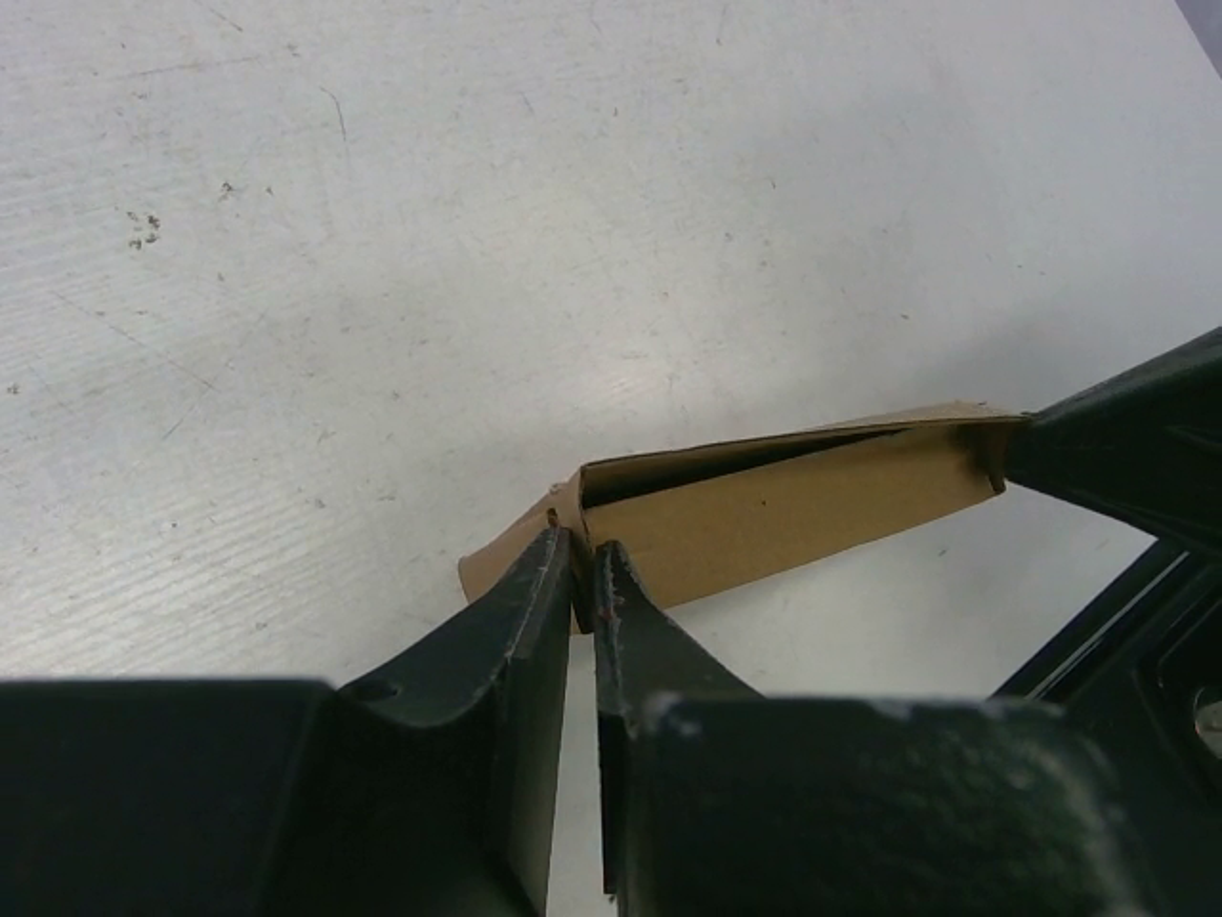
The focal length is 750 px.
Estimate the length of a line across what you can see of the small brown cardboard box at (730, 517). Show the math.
Actual size ≈ 15.0 cm
Opposite edges: (461, 561), (1000, 474)
Apparent size = √((1000 - 461)² + (561 - 474)²) = 546 px
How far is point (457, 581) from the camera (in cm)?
21.9
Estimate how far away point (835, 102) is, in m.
0.336
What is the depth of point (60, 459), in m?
0.189
